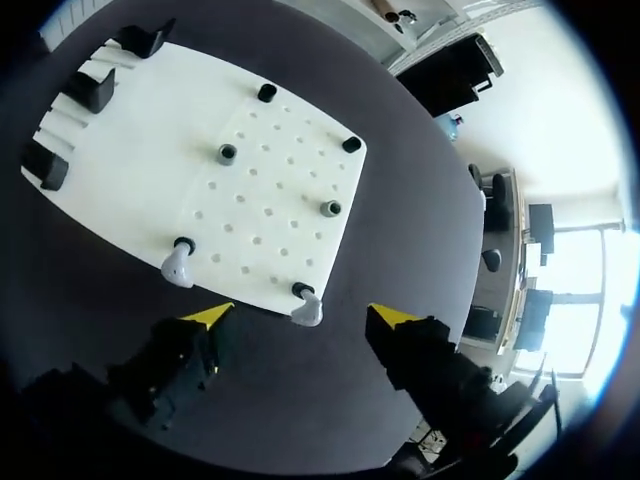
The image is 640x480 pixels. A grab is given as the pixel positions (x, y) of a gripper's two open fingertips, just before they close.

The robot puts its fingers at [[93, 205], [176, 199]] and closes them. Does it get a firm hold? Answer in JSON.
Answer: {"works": false, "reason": "misses"}

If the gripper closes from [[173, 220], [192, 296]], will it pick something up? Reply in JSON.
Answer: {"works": true}

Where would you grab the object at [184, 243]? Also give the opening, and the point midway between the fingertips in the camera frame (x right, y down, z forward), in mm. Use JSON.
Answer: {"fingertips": [[153, 257], [212, 259]], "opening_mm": 36, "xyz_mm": [-70, 14, 103]}

